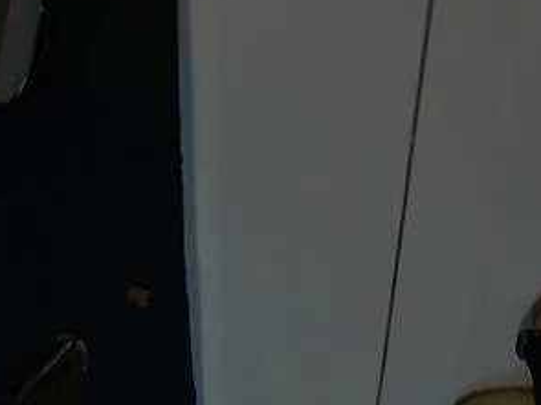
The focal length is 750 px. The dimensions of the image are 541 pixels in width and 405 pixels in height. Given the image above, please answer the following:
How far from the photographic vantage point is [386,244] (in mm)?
662

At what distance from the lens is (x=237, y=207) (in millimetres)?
615

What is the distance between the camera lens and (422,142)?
0.621 meters

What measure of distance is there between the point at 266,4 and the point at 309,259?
0.223 metres

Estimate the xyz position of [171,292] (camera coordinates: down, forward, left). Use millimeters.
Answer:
(78, 640, 86)

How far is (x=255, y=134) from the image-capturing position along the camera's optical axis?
1.933 feet

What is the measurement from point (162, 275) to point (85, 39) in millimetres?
207

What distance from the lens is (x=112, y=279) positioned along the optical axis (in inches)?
24.43

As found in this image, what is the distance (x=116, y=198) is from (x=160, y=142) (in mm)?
59

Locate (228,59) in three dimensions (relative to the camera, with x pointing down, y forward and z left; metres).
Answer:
(-0.105, 0.559, 0.032)

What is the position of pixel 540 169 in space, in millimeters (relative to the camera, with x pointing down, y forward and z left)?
(-27, 650, -231)

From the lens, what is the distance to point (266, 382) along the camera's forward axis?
0.714 meters

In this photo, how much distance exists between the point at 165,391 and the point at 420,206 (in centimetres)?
29.2

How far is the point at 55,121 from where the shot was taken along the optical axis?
21.72 inches

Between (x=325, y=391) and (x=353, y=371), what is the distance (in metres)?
0.035

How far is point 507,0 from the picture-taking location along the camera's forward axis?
1.894ft

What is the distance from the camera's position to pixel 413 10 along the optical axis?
0.571 metres

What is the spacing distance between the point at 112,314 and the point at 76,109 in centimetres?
18.8
